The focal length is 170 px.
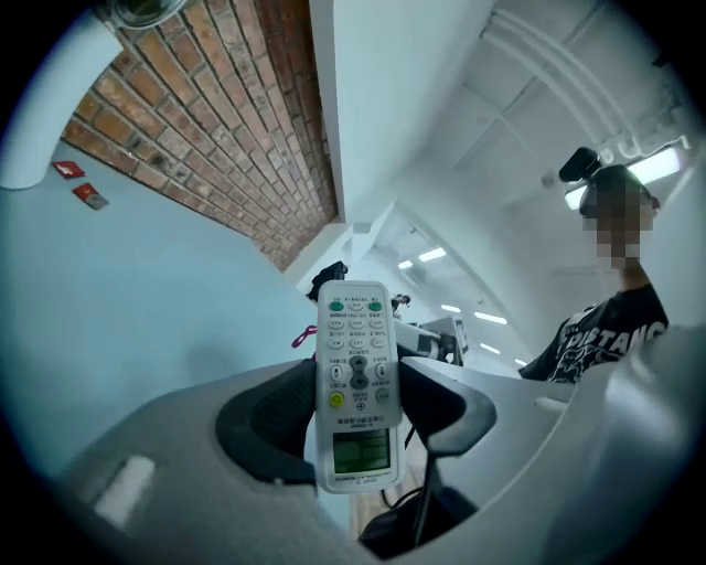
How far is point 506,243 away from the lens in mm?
1896

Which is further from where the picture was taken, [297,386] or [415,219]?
[415,219]

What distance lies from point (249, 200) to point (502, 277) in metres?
2.835

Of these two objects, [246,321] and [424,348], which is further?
[246,321]

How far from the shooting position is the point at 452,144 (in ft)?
5.324

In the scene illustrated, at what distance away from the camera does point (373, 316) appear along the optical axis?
9.6 cm

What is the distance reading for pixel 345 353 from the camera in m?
0.086

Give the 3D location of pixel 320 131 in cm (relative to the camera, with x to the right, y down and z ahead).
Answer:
(-17.8, -72.8, 66.3)

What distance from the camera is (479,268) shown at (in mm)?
1865

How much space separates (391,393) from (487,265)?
2.491 metres

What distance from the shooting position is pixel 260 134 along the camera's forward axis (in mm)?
453

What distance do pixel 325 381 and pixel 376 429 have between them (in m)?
0.038

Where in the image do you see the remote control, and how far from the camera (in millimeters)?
[355, 376], 82 millimeters

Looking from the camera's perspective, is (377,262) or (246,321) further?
(377,262)

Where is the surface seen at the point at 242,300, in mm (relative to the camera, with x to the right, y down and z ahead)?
(-272, 55, 350)

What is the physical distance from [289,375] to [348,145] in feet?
3.232

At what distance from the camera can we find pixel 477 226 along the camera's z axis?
1.887 metres

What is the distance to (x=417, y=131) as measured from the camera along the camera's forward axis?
1.226 meters
